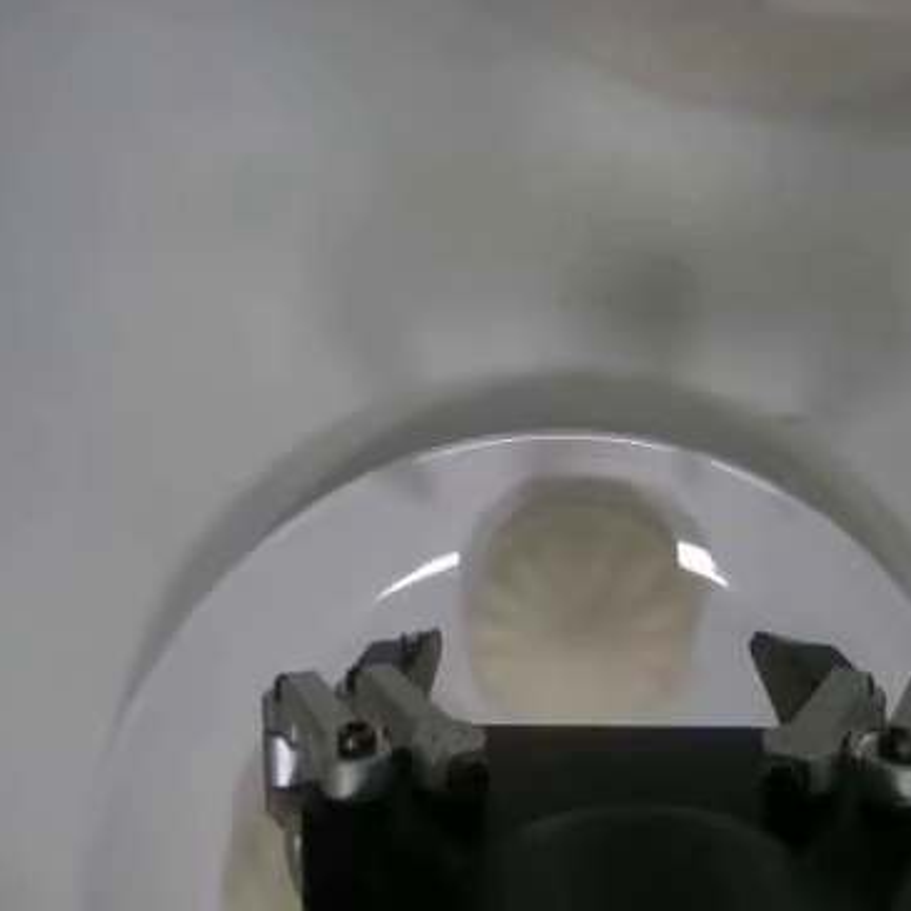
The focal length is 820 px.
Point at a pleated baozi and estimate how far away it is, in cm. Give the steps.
Location: (577, 595)
Edge pixels: (466, 590), (703, 606)
Apparent size = √((703 - 466)² + (606 - 590)²) = 238 px
Physical size ≈ 8.6 cm
Distance = focal length · physical size / apparent size = 820 · 8.6 / 238 = 29.6 cm
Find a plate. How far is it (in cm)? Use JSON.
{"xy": [205, 692], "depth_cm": 27.7}
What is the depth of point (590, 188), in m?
0.31
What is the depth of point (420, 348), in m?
0.30
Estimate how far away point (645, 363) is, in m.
0.31
